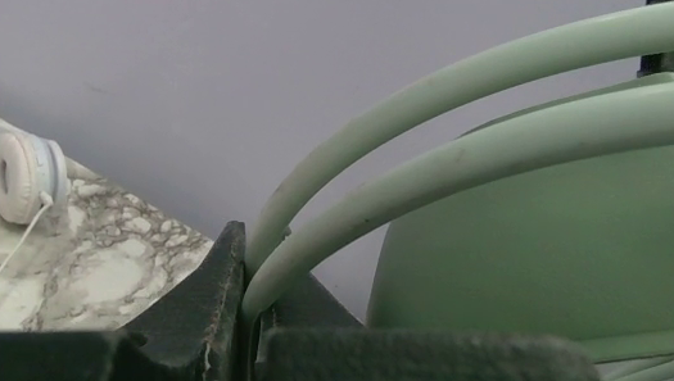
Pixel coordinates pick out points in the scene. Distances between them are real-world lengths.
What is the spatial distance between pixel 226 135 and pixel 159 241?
0.459ft

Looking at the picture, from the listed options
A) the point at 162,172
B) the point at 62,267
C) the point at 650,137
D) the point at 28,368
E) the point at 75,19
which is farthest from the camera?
the point at 162,172

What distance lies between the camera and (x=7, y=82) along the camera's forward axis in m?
0.601

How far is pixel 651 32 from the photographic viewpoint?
77 mm

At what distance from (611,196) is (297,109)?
539 millimetres

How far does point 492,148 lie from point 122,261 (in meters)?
0.510

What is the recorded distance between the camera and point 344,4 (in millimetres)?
565

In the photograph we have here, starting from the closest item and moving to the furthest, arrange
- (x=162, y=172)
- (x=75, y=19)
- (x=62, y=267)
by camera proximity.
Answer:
(x=62, y=267), (x=75, y=19), (x=162, y=172)

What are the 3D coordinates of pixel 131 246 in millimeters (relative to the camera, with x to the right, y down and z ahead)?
(-207, 57, 543)

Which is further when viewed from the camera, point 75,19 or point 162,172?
point 162,172

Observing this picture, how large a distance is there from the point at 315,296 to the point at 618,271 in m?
0.045

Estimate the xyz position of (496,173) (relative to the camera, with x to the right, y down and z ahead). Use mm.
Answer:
(19, -2, 69)

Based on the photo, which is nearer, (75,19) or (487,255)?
(487,255)

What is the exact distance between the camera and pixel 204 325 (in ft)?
0.260

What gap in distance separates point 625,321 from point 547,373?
0.178ft

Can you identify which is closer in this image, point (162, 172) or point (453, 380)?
point (453, 380)

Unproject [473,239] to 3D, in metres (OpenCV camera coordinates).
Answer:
(0.021, 0.008, 0.092)

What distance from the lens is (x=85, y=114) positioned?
61.5 cm

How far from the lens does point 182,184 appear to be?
2.115 feet

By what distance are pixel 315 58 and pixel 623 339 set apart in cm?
53.5

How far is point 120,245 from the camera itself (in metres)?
0.534

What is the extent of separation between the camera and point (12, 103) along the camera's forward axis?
60.9 cm

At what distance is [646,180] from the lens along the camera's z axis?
0.084 metres
